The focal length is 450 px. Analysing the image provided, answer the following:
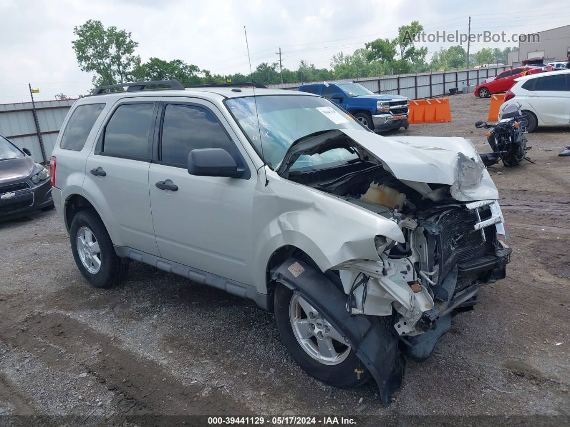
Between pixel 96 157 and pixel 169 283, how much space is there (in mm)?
1606

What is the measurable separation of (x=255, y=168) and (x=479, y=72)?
147ft

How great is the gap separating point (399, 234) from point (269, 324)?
1888 millimetres

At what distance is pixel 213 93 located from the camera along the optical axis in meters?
3.90

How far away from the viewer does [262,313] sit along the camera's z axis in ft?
13.9

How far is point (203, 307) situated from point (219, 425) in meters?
1.68

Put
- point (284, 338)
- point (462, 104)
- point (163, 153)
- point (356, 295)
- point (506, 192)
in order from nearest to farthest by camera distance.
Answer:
point (356, 295), point (284, 338), point (163, 153), point (506, 192), point (462, 104)

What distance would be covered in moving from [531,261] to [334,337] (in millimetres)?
3140

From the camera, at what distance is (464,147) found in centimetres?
401

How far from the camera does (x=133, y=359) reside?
12.0 feet

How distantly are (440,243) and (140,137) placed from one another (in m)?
2.93

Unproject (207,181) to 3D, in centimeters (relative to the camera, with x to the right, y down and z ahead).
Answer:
(-63, -26, 361)

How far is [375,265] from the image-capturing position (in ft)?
8.71

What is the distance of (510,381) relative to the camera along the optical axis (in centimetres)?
308

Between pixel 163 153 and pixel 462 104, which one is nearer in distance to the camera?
pixel 163 153

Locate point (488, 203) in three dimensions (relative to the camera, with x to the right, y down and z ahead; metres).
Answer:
(1.52, -0.07, 3.33)

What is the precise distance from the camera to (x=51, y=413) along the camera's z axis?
3.10 metres

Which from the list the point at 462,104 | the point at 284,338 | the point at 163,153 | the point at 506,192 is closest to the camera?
the point at 284,338

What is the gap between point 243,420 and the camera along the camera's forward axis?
9.53 ft

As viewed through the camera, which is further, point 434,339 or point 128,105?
point 128,105

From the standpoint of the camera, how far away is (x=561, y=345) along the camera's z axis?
3.44 metres

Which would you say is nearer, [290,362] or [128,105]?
[290,362]

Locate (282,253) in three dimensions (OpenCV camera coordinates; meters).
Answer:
(-0.02, 0.30, 3.29)
